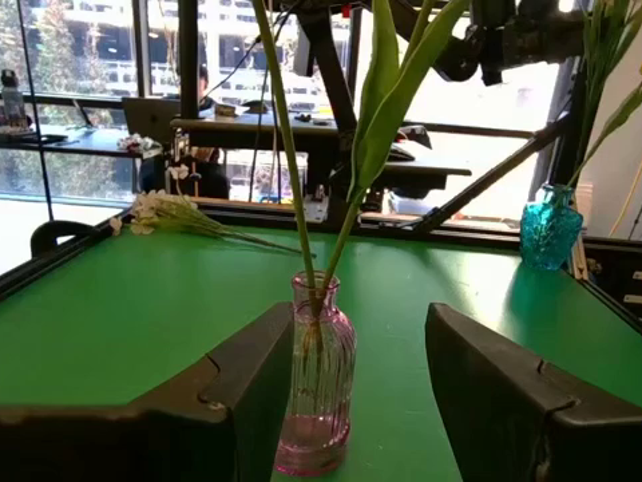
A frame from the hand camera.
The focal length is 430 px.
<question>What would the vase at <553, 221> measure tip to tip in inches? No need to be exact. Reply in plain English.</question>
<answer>It measures roughly 5 inches.</answer>
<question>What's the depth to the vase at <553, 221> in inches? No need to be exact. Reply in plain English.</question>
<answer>I'd estimate 26 inches.</answer>
